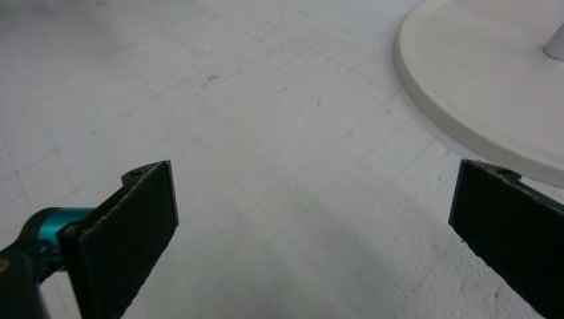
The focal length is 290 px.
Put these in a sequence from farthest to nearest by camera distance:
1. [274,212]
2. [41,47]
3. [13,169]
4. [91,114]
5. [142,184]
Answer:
1. [41,47]
2. [91,114]
3. [13,169]
4. [274,212]
5. [142,184]

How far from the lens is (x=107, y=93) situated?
213mm

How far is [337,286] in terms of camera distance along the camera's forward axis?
125 millimetres

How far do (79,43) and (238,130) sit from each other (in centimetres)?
19.1

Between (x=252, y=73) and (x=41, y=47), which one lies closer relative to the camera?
(x=252, y=73)

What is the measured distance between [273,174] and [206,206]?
4.0 cm

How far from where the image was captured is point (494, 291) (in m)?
0.120

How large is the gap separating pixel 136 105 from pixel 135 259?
16.5cm

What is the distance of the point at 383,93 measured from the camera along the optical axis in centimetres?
19.4

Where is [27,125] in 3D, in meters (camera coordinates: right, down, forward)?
(-0.175, -0.023, 0.197)

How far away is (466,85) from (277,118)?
120 millimetres

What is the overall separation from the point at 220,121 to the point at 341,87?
86mm

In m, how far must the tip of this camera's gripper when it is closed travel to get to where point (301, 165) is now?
0.052

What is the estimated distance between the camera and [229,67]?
22.2cm

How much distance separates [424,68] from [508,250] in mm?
148

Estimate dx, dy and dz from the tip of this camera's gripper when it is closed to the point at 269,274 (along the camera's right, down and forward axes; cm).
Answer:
(-1.4, 4.5, 1.8)

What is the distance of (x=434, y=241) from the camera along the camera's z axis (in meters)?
0.134

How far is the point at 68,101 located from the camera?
0.688 ft

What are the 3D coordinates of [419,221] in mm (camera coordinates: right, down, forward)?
(67, 30, 141)

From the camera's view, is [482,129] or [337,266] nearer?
[337,266]

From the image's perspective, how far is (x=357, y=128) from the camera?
178 millimetres

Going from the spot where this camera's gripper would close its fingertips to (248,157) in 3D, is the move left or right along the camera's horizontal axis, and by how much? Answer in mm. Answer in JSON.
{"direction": "left", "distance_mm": 28}

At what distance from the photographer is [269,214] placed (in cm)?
14.8

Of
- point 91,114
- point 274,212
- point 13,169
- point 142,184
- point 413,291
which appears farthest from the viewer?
point 91,114

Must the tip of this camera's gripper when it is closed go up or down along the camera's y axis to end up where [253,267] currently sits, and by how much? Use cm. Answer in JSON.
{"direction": "down", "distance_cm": 4.3}

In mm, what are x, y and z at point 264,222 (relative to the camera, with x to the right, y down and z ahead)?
(-9, 32, 145)
